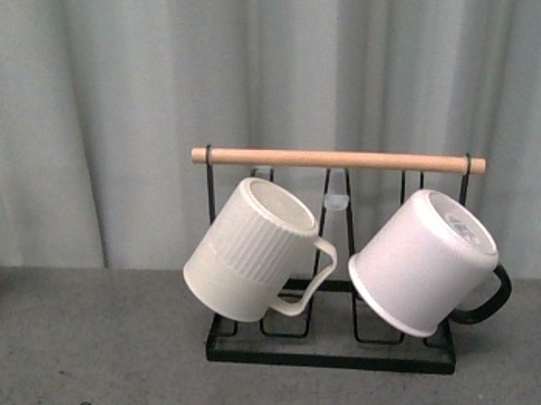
To touch the cup and then the smooth white mug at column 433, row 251, should the gripper travel to the left or right? Format: JSON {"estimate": "right"}
Suppose the smooth white mug gets towed away from the cup. Which side of the smooth white mug is at the front, right or left? Format: JSON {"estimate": "right"}
